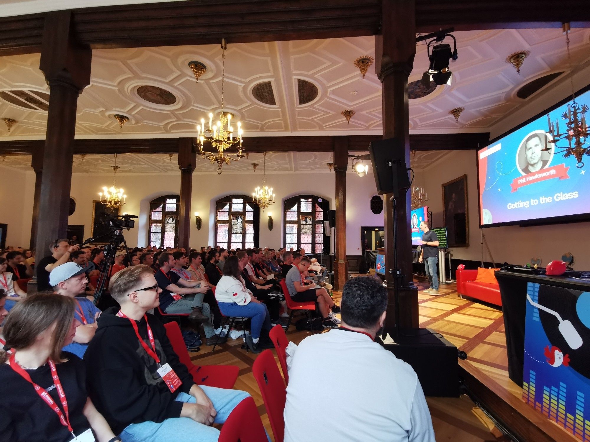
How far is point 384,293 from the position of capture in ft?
3.94

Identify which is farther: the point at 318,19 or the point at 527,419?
the point at 318,19

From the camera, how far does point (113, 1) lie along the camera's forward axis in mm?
3480

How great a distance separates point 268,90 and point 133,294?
504 centimetres

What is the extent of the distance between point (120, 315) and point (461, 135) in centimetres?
843

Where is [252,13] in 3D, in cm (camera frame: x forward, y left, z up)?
(332, 49, 241)

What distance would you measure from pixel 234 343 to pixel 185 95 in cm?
490

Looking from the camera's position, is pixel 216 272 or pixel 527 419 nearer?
pixel 527 419

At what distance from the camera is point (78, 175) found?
12.3m

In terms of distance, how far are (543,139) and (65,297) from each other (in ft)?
21.4

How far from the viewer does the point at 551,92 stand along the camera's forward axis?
5375mm

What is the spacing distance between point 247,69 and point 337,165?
3.51 metres

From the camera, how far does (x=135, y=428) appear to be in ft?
4.18

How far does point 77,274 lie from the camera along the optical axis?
202cm

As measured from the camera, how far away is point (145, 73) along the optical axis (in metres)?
5.05

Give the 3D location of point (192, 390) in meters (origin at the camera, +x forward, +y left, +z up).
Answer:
(1.54, 0.55, -0.91)

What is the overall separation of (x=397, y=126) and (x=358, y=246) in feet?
29.5

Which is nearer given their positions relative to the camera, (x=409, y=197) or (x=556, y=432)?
(x=556, y=432)

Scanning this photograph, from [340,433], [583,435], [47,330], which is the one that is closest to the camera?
[340,433]

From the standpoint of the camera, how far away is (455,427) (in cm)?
197

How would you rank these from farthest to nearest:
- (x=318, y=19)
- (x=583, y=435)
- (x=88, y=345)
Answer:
(x=318, y=19)
(x=583, y=435)
(x=88, y=345)

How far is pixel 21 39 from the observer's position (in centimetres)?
365

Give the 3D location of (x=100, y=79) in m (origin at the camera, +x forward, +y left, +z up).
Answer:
(5.25, 3.58, 2.61)
